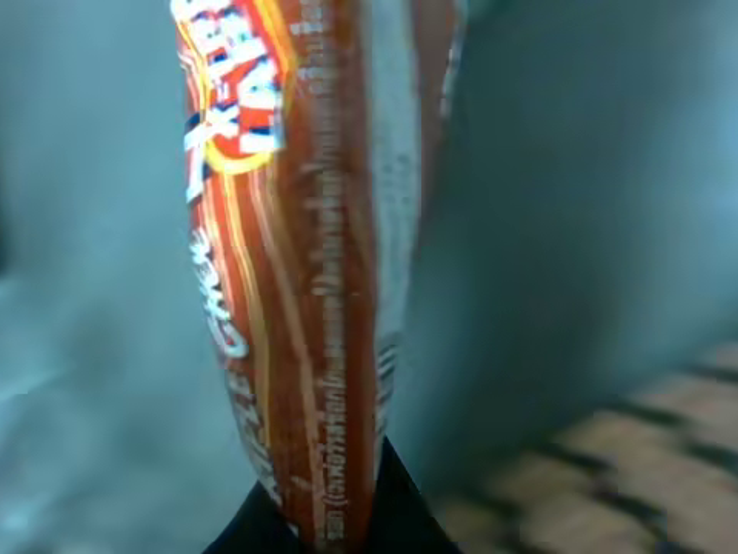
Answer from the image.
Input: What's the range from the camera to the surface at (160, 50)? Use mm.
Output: 142 millimeters
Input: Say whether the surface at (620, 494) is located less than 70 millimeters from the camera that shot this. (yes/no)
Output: no
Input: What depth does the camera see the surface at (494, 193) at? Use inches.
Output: 7.6 inches
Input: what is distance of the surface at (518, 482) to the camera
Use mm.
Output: 192 millimeters
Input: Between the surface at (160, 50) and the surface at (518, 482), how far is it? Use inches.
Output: 7.6 inches
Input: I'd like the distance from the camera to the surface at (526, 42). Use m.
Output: 0.186 meters
